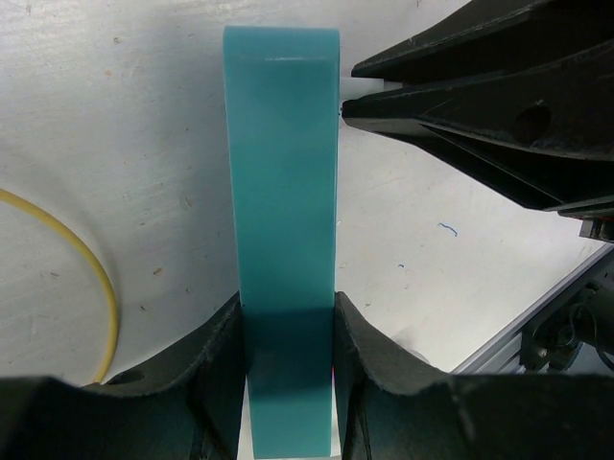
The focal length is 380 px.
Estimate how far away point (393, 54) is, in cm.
12.2
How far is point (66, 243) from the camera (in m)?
0.125
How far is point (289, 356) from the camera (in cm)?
12.9
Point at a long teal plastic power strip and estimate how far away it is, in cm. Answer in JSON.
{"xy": [280, 71], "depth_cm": 9.7}
